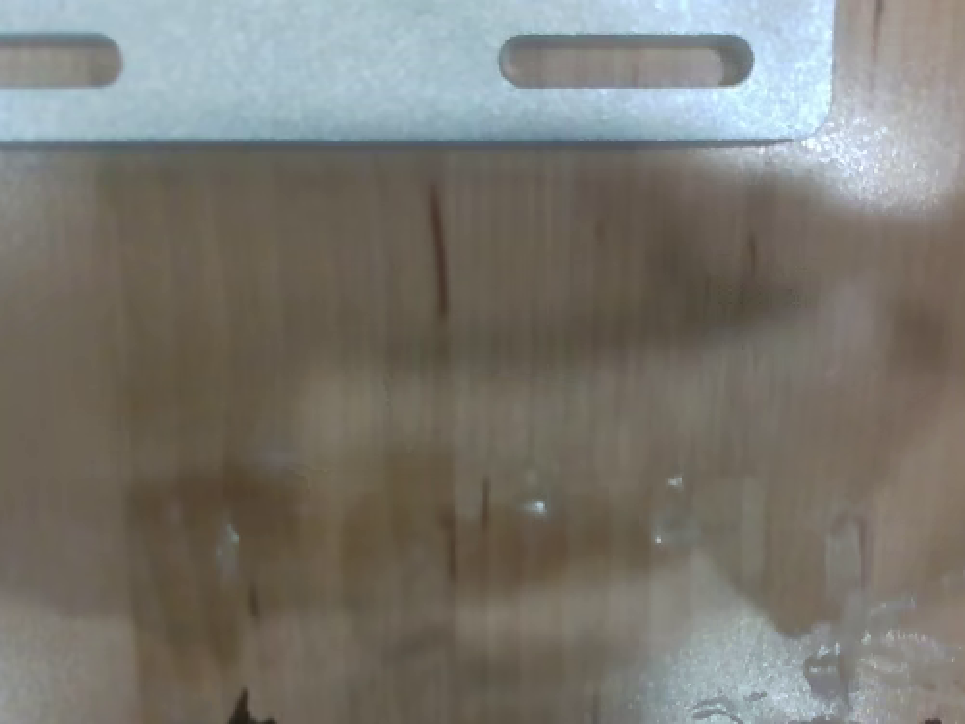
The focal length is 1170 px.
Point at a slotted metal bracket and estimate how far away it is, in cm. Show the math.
Location: (216, 68)
Edges: (122, 72), (831, 72)
Size in pixels = 831 - 122 = 709 px
Real size ≈ 8.7 cm
Depth = focal length × real size / size in pixels = 1170 × 8.7 / 709 = 14.4 cm
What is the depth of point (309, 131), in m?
0.147
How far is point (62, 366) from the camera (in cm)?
15.4
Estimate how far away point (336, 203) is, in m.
0.152
